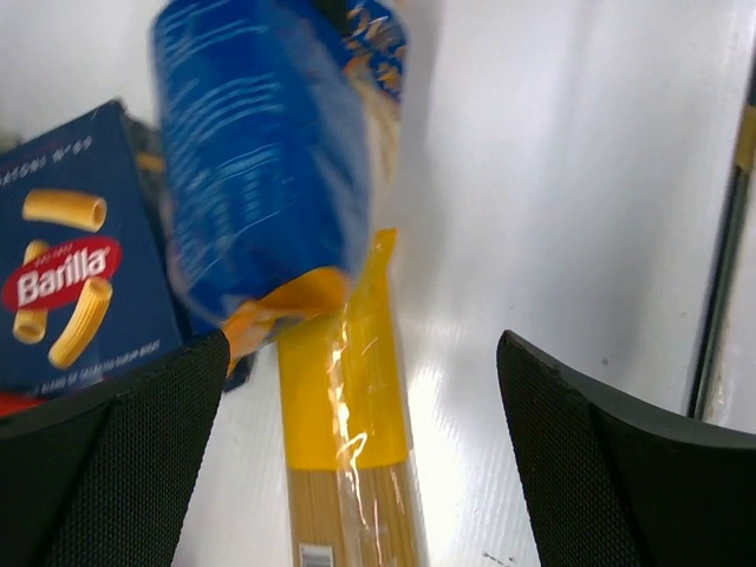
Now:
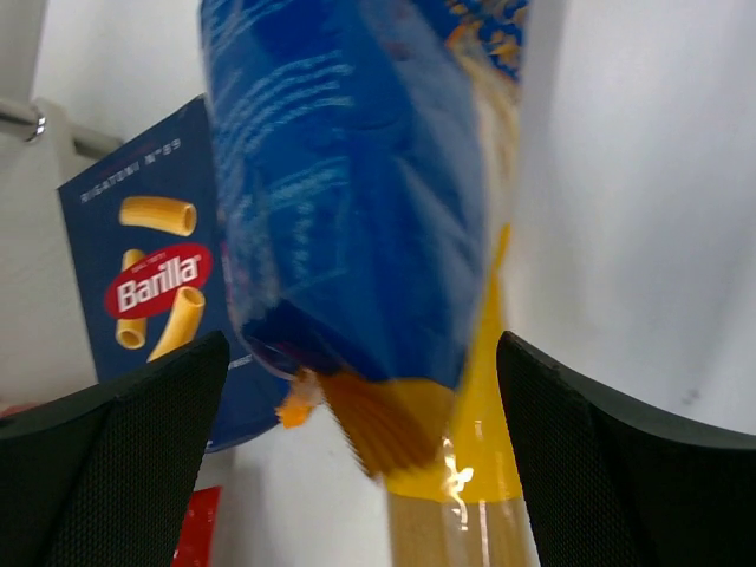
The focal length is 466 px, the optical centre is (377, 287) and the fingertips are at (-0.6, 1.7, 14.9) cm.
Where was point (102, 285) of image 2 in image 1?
[1, 278]
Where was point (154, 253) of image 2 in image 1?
[59, 246]
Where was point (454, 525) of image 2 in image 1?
[347, 489]
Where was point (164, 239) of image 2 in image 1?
[71, 233]
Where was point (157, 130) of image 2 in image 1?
[67, 129]
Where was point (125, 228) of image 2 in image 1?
[28, 222]
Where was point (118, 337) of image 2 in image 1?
[16, 331]
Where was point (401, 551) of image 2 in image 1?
[299, 521]
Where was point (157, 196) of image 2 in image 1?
[66, 190]
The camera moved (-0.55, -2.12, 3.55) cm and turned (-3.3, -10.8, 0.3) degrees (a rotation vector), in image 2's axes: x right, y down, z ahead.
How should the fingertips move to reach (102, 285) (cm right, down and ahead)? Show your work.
Same point in image 1: (1, 278)
Lens distortion: small
With the camera's turn undone = (1, 278) rotated by (3.3, 10.8, -0.3) degrees = (127, 255)
Shift in y = 255 − 285 = -30 px
Pixels from centre = 255 − 287 = -32 px
Depth = (focal length × move down − pixels from centre × move ahead) ÷ shift = (466 × (-2.12) − (-32) × 3.55) ÷ (-30) = (-987.92 − (-113.6)) ÷ (-30) = -874.32 ÷ (-30) = 29.1 cm
Right of the camera ≈ -17.4 cm
Down from the camera ≈ -0.2 cm
From the fingertips = (right, down, depth) − fingertips = (-17.4, -0.2, 29.1) − (-0.6, 1.7, 14.9) = (-16.8, -1.9, 14.2) cm
Between the fingers? no
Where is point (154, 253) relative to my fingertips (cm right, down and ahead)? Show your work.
Same point in image 1: (59, 246)
Lens distortion: small
With the camera's turn undone = (59, 246) rotated by (3.3, 10.8, -0.3) degrees = (173, 225)
Shift in y = 225 − 253 = -28 px
Pixels from centre = 225 − 287 = -62 px
Depth = (focal length × move down − pixels from centre × move ahead) ÷ shift = (466 × (-2.12) − (-62) × 3.55) ÷ (-28) = (-987.92 − (-220.1)) ÷ (-28) = -767.82 ÷ (-28) = 27.4 cm
Right of the camera ≈ -13.3 cm
Down from the camera ≈ -2.0 cm
From the fingertips = (right, down, depth) − fingertips = (-13.3, -2.0, 27.4) − (-0.6, 1.7, 14.9) = (-12.7, -3.7, 12.5) cm
Between the fingers? no
